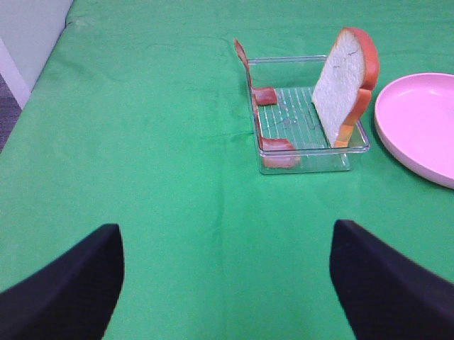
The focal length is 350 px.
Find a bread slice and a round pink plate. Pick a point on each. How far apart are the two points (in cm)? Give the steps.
Bread slice: pixel (345, 84), depth ≈ 42.7 cm
Round pink plate: pixel (415, 104), depth ≈ 52.0 cm
Difference across the image ≈ 13.4 cm
Depth difference = 52.0 - 42.7 = 9.3 cm
Total distance = sqrt(difference across the image^2 + depth difference^2) = sqrt(13.4^2 + 9.3^2) = 16.3 cm
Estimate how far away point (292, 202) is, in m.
0.42
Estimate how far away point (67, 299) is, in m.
0.08
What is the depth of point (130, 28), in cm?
67.4
